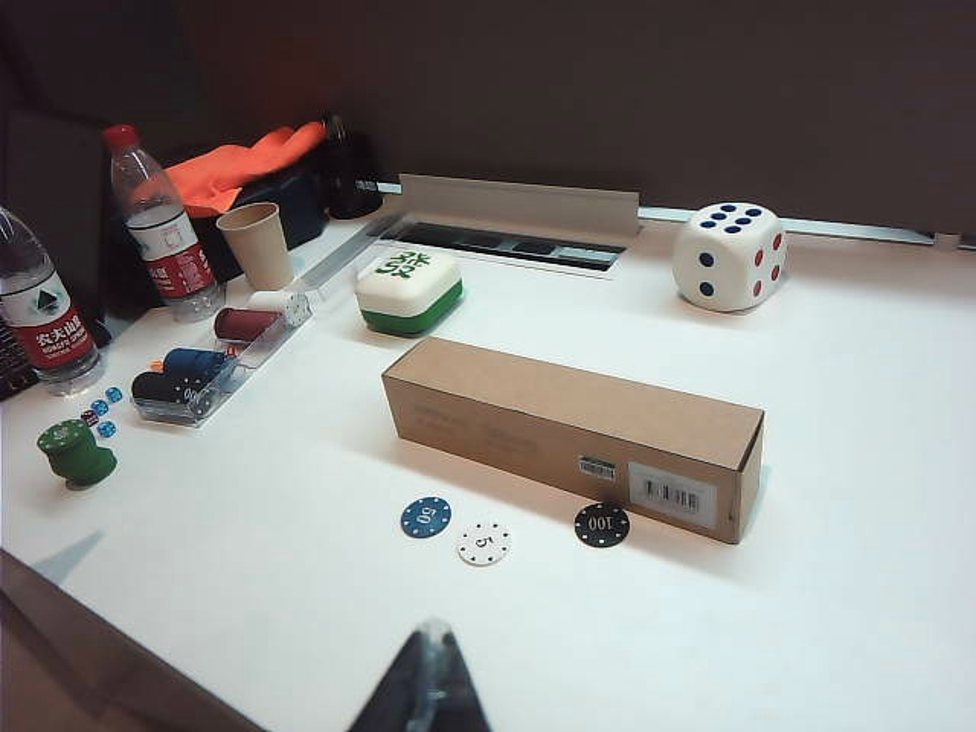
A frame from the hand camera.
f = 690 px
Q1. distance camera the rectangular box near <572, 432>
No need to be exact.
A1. ~49 cm

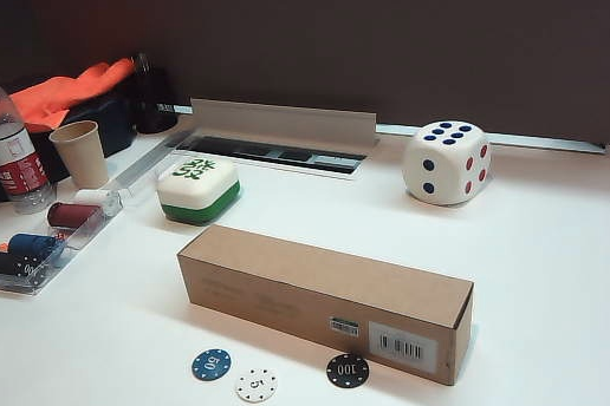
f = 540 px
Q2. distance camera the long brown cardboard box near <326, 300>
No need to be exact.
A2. ~48 cm

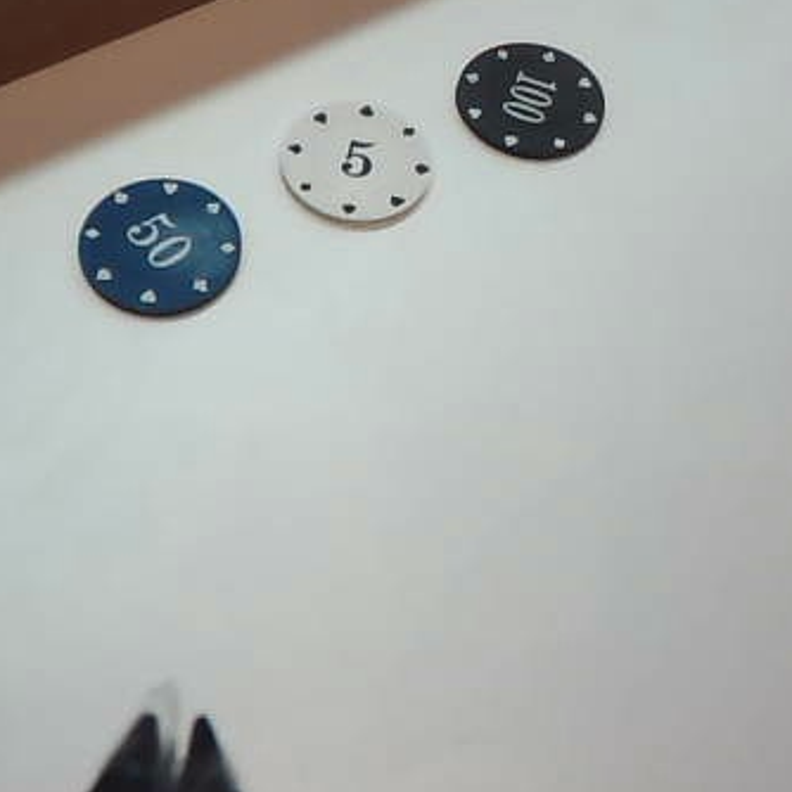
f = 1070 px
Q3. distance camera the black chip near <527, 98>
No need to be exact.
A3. ~28 cm

